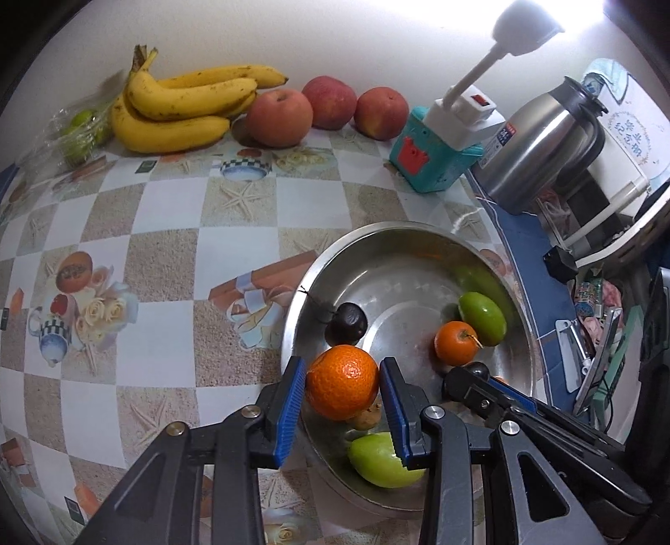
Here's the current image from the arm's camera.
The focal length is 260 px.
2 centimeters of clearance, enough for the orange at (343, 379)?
no
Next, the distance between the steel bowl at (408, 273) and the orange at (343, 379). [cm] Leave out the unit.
14.1
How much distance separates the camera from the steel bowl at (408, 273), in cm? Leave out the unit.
22.7
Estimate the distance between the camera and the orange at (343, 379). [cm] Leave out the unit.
11.4
